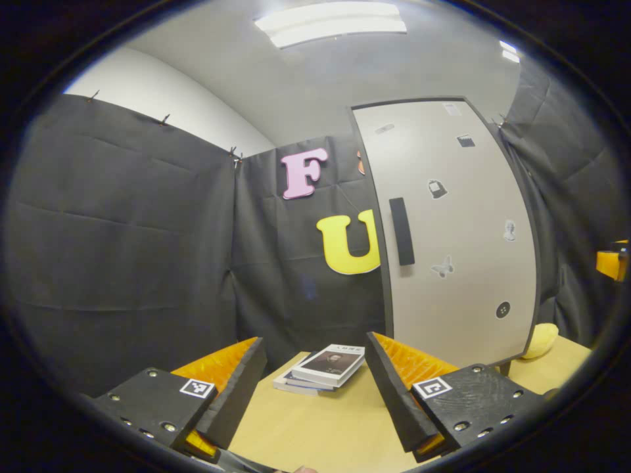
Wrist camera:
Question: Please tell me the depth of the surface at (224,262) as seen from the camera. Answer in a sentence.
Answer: It's 1.131 metres away.

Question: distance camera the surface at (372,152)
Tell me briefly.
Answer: About 0.476 metres.

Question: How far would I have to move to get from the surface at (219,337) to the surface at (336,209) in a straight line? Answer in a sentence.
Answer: It comes to 1.007 metres.

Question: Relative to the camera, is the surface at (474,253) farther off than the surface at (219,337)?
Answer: No.

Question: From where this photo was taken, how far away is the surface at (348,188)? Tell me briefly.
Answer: Roughly 1.124 metres.

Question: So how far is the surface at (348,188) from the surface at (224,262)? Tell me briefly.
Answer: About 0.856 metres, straight-line.

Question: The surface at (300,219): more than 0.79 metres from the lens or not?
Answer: Yes.

